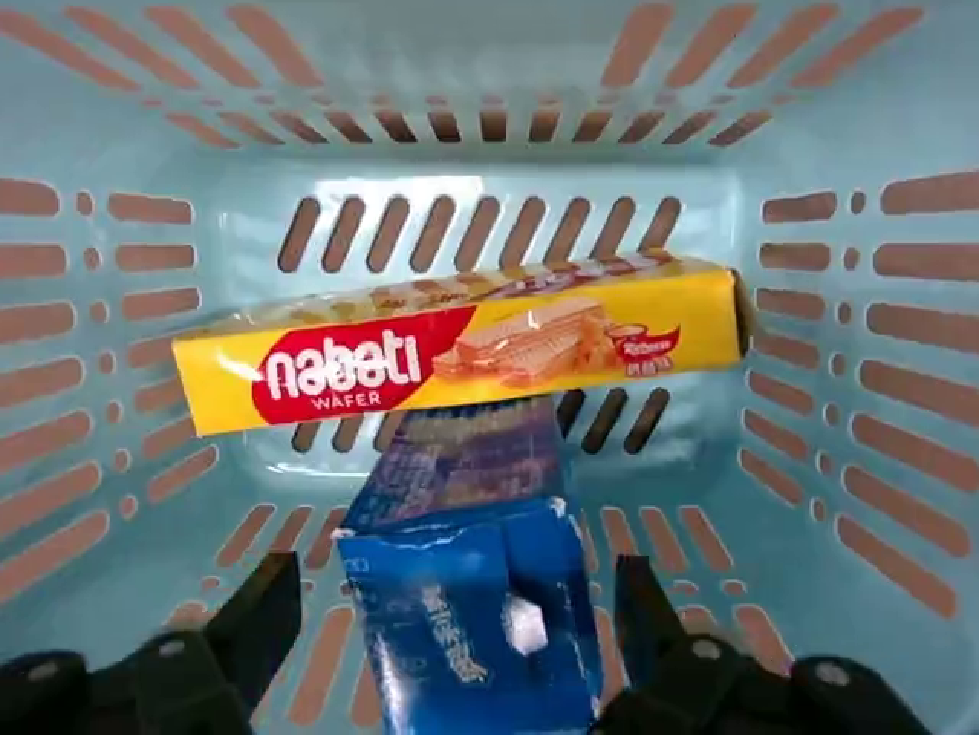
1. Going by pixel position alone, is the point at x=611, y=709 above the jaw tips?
No
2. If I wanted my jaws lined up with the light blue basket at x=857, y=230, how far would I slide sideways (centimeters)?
Right by 13.4 cm
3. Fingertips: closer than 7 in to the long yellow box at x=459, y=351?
Yes
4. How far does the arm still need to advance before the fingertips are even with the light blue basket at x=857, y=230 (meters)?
0.063 m
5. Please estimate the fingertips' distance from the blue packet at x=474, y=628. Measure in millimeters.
22 mm
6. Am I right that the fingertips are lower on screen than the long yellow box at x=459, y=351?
Yes
